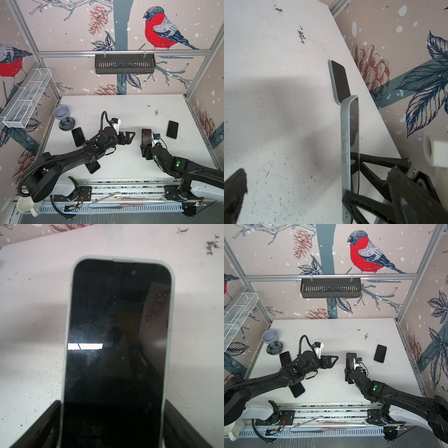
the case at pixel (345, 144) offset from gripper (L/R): 34 mm to the right
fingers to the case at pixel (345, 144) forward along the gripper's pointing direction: 62 mm
